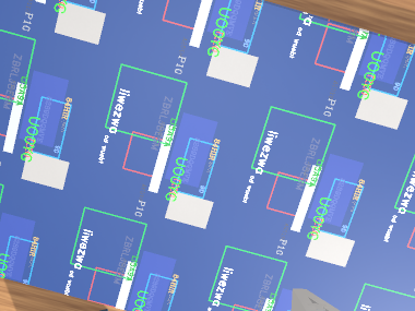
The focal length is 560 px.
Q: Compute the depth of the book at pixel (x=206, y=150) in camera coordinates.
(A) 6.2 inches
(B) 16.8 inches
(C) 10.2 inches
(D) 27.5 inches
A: C
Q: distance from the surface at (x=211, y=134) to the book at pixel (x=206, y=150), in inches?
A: 0.3 inches
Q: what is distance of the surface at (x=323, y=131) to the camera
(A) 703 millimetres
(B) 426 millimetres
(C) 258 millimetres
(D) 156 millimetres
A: C
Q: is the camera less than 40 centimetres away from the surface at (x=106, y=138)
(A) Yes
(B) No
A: A
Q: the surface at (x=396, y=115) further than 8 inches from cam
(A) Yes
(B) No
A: A
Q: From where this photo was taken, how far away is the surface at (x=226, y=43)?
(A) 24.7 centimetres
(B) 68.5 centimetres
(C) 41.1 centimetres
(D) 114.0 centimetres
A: A
